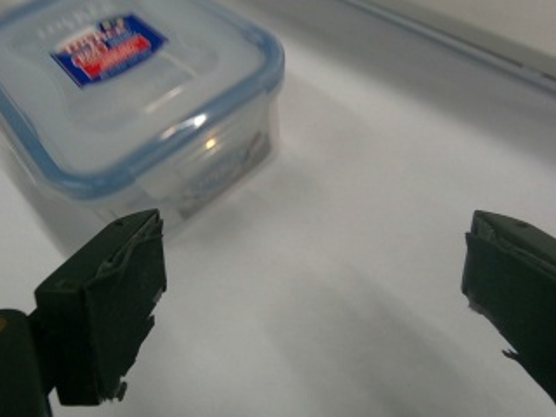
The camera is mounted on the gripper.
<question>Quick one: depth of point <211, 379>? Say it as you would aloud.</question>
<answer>thirteen centimetres</answer>
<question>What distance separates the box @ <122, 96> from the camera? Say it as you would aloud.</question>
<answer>thirteen centimetres</answer>
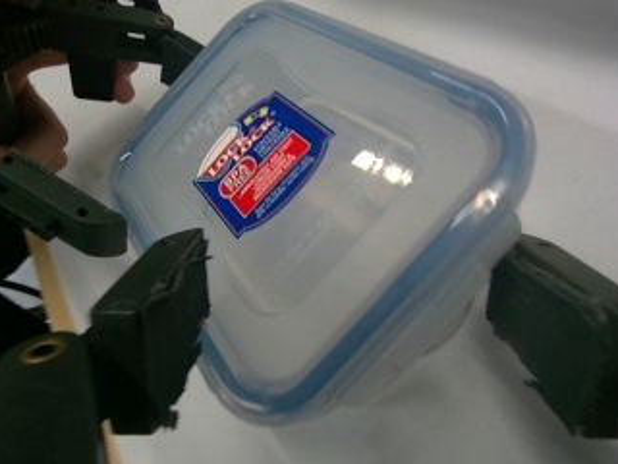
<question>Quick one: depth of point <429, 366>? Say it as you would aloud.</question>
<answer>twelve centimetres</answer>
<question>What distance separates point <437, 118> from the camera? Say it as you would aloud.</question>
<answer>eight centimetres</answer>
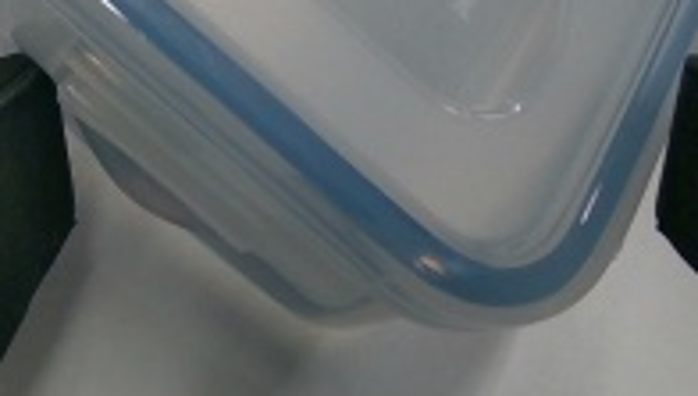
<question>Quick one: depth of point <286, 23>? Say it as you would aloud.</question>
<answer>seven centimetres</answer>
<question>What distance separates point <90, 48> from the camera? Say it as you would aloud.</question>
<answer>seven centimetres</answer>
